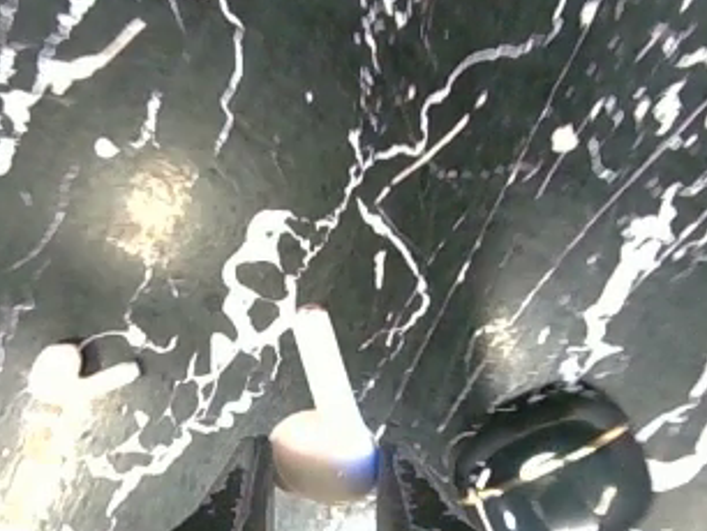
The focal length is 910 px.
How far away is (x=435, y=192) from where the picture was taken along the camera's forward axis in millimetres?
270

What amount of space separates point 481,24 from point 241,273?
10.1cm

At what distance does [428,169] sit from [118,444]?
0.127m

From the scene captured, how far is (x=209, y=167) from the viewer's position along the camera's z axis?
0.903 feet

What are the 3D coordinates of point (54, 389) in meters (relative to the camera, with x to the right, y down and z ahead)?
(-0.091, 0.038, 0.272)

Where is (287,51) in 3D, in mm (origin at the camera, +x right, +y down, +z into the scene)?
(-20, -63, 273)

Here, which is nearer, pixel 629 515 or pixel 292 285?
pixel 629 515

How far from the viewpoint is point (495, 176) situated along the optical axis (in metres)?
0.268

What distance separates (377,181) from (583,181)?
0.060m

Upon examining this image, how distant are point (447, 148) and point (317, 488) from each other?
0.144m

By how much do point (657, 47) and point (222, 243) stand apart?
138 mm

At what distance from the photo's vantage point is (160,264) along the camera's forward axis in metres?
0.277

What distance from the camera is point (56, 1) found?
0.279m

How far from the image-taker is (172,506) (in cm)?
27.7

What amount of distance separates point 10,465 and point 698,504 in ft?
0.697

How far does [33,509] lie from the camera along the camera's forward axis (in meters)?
0.281

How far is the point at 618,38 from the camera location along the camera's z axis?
265 millimetres

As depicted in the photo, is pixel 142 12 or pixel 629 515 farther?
pixel 142 12

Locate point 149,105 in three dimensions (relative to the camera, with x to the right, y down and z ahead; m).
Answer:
(-0.062, -0.048, 0.277)

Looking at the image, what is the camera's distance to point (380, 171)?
10.67 inches

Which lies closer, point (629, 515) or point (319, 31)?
point (629, 515)
